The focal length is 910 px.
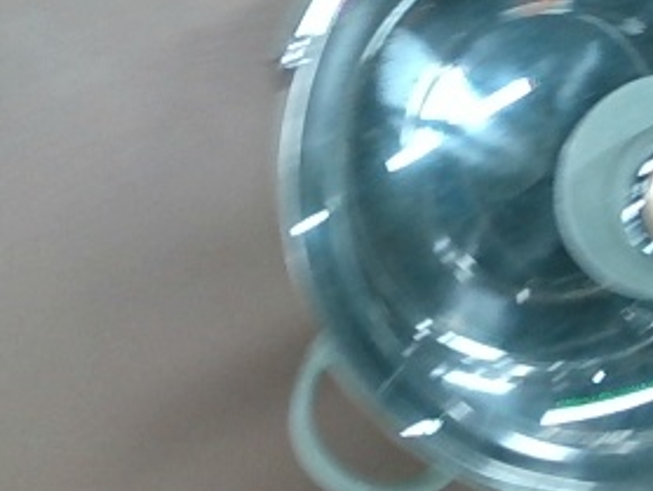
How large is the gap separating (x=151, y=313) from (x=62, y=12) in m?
0.146

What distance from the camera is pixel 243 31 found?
1.385 feet

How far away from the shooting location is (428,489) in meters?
0.369

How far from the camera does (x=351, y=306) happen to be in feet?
1.054

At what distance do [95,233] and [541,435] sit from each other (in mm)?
227

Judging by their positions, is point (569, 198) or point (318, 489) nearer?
point (569, 198)

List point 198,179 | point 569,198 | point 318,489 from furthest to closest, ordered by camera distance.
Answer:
point 318,489 > point 198,179 > point 569,198

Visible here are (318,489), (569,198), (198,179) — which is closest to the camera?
(569,198)

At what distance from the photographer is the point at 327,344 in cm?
32.4

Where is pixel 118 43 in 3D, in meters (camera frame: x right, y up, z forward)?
(-0.096, 0.093, 0.420)

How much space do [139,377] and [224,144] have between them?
0.398 ft

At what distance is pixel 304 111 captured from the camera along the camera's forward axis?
0.999 ft

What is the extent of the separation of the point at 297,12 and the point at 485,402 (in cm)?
20.1

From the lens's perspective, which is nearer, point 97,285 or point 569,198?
point 569,198

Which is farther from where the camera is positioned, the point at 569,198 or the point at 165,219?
the point at 165,219

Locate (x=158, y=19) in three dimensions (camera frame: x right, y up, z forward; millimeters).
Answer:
(-77, 104, 419)

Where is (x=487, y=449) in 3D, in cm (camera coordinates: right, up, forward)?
(5.9, -7.4, 33.2)

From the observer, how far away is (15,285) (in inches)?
17.21

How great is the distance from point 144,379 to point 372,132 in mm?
200

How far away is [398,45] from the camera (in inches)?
12.06

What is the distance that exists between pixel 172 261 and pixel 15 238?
0.074 metres

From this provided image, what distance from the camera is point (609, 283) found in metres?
0.282

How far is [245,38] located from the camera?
423 millimetres
